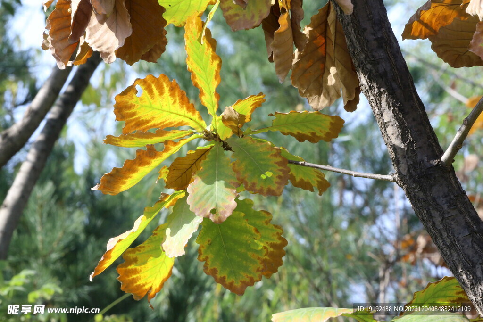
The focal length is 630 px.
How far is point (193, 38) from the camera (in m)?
0.867
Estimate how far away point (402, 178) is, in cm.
86.6
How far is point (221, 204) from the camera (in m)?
0.830
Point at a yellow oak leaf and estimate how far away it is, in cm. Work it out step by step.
Pixel: (203, 63)
Endpoints: (193, 16), (215, 127)
Apparent span = √((215 − 193)² + (127 − 16)²) = 113 px
Real span ≈ 16.0 cm
Depth = focal length × real span / apparent span = 630 × 16.0 / 113 = 89.2 cm
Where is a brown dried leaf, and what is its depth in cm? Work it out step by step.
Pixel: (283, 46)
Endpoints: (281, 82), (284, 12)
Apparent span = √((284 − 281)² + (82 − 12)²) = 70 px
Real span ≈ 9.5 cm
Depth = focal length × real span / apparent span = 630 × 9.5 / 70 = 85.5 cm
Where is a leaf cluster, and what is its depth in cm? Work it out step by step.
Pixel: (204, 175)
Endpoints: (151, 299), (201, 20)
Apparent span = √((201 − 151)² + (299 − 20)²) = 283 px
Real span ≈ 40.3 cm
Depth = focal length × real span / apparent span = 630 × 40.3 / 283 = 89.7 cm
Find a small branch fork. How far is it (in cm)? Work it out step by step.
Pixel: (346, 171)
Endpoints: (288, 161), (395, 180)
Apparent span = √((395 − 288)² + (180 − 161)²) = 109 px
Real span ≈ 15.7 cm
Depth = focal length × real span / apparent span = 630 × 15.7 / 109 = 90.7 cm
